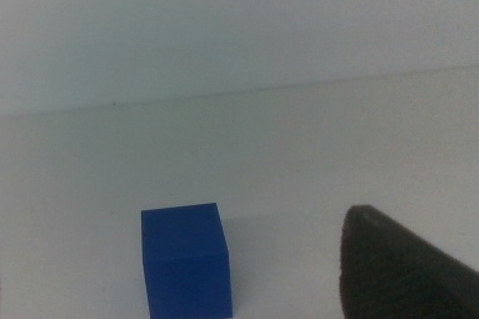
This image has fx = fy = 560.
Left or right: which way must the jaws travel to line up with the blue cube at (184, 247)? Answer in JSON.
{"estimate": "right"}
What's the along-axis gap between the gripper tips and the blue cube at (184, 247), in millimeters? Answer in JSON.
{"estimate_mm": 173}
